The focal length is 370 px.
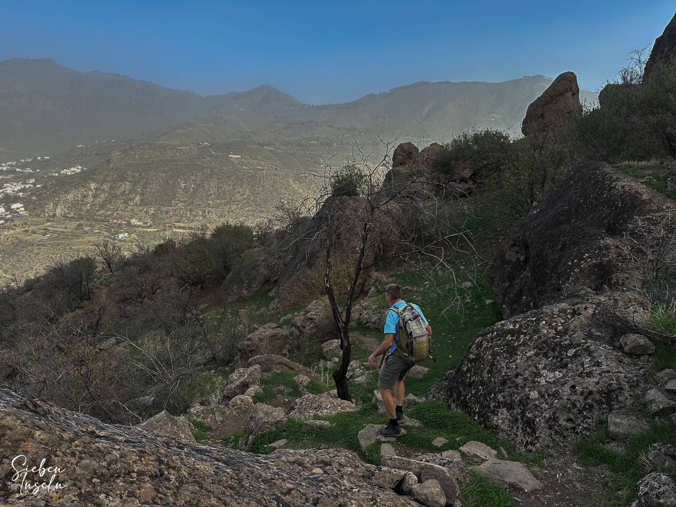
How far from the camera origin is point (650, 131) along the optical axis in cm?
1248

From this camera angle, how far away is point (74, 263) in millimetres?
26703

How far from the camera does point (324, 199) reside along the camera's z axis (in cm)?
783

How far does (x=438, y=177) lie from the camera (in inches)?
885

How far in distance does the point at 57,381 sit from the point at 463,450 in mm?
6938

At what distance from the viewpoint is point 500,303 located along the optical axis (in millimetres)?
9273

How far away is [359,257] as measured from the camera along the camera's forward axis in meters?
6.25

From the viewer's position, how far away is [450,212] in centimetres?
1423

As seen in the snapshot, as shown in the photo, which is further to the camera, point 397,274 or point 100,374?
point 397,274

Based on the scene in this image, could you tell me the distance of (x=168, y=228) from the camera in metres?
64.7

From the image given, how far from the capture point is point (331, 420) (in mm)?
5168

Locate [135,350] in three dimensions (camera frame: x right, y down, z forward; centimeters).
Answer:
(-725, 348, 1309)

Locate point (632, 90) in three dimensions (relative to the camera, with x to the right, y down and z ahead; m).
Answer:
(11.50, -6.36, 14.26)

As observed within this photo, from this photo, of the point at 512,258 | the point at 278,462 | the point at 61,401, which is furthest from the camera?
the point at 512,258

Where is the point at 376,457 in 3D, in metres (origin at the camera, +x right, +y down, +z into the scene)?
(0.40, 2.11, 3.77)

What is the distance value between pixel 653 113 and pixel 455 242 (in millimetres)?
8002

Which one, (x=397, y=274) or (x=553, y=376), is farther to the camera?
(x=397, y=274)

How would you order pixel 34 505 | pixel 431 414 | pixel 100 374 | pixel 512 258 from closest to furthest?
pixel 34 505
pixel 431 414
pixel 100 374
pixel 512 258

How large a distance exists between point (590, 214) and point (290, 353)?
8.30m

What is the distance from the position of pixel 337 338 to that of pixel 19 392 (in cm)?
724

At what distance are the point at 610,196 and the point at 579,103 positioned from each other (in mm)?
20650

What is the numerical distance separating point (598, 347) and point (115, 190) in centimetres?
8970

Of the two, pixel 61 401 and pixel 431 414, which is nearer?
pixel 431 414
